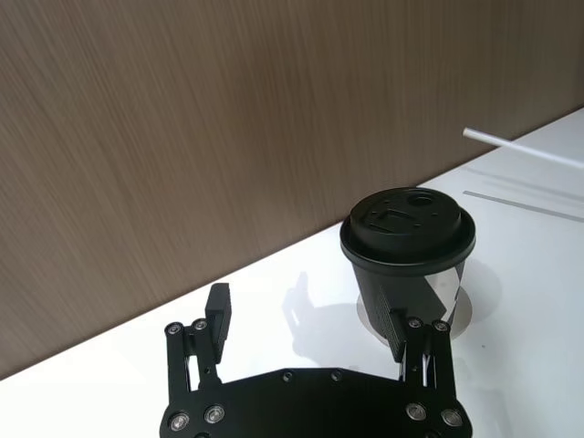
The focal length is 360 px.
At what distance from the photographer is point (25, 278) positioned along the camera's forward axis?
31.8cm

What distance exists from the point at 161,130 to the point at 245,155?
0.277 ft

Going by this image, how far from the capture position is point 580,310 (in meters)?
0.26

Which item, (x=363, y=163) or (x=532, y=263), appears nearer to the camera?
(x=532, y=263)

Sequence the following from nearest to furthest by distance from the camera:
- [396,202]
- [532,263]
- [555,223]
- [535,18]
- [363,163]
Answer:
[396,202]
[532,263]
[555,223]
[363,163]
[535,18]

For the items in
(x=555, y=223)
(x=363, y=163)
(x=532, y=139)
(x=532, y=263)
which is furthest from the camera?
(x=532, y=139)

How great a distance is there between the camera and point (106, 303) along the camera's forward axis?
35.9 cm

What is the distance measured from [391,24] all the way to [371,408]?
1.294ft

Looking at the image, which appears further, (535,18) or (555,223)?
(535,18)

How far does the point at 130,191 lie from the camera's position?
327 millimetres

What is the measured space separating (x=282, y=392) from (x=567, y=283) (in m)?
0.28

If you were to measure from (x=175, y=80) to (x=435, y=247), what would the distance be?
0.25 m

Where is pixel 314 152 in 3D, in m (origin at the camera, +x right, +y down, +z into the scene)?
(0.026, -0.076, 0.401)

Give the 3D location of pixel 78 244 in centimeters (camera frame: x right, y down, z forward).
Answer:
(-19.4, 2.1, 32.6)

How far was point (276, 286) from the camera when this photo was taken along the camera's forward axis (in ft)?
1.19

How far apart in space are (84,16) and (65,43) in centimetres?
2.4

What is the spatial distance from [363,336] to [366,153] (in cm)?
23.3

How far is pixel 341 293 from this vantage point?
335mm

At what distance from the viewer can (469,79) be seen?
46.6cm

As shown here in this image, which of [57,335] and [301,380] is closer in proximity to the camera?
[301,380]

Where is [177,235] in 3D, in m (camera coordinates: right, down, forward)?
(-0.116, 0.015, 0.366)

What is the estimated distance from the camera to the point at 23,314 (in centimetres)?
32.9

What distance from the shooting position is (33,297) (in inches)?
12.88
